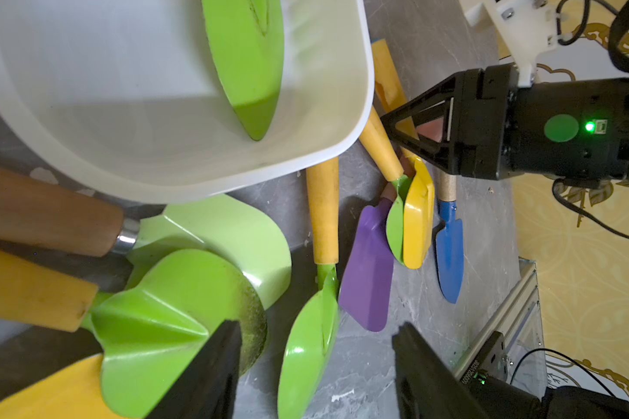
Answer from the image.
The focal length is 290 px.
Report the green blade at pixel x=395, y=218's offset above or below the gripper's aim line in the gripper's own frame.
2.3 inches down
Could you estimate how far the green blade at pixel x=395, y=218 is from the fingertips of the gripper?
6.8 inches
